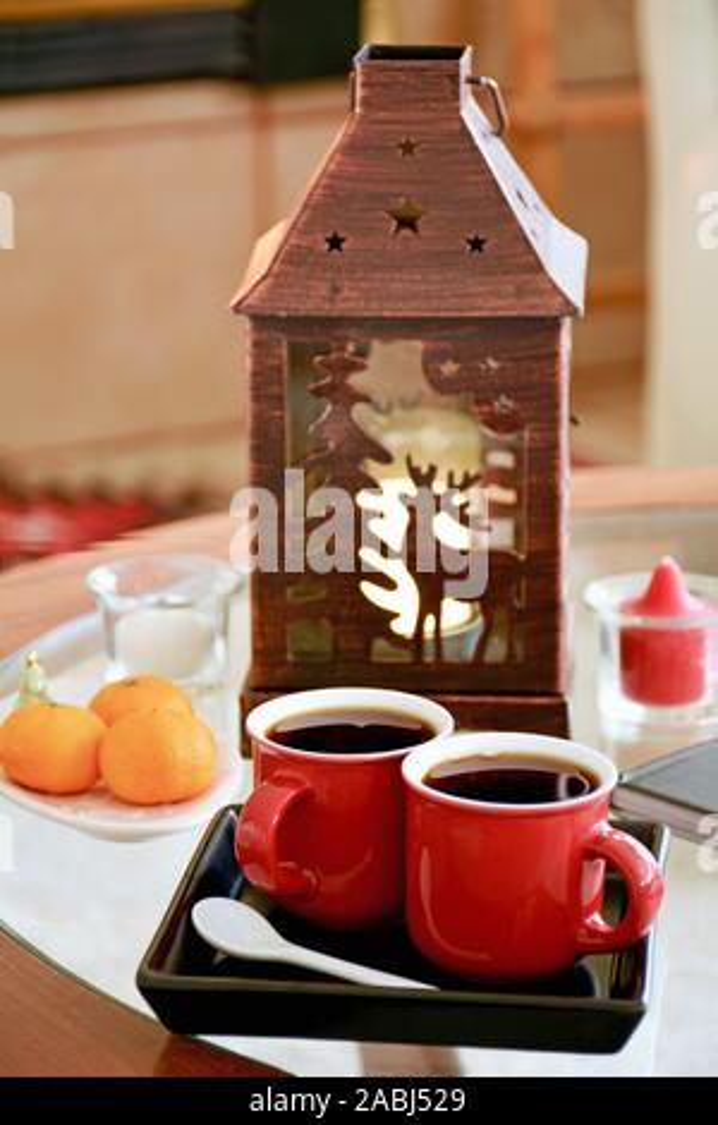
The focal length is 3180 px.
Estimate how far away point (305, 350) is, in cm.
131.5
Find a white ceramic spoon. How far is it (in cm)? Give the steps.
Location: (271, 944)
Opposite edges: (192, 913), (434, 987)
Size in the image = sqrt((434 - 192)**2 + (987 - 913)**2) = 253 px
Actual size ~ 8.8 cm
Depth = focal length * actual size / size in the image = 3180 * 8.8 / 253 = 110.6 cm
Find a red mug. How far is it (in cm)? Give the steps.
Location: (518, 867)
Opposite edges: (408, 824), (652, 920)
Size in the image = sqrt((652 - 408)**2 + (920 - 824)**2) = 262 px
Actual size ~ 8.9 cm
Depth = focal length * actual size / size in the image = 3180 * 8.9 / 262 = 108.0 cm
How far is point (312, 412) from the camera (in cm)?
134.5
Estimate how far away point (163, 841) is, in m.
1.27
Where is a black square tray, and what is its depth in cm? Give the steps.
Location: (381, 1013)
Opposite edges: (142, 961), (649, 999)
Size in the image = sqrt((649 - 142)**2 + (999 - 961)**2) = 508 px
Actual size ~ 17.3 cm
Depth = focal length * actual size / size in the image = 3180 * 17.3 / 508 = 108.3 cm
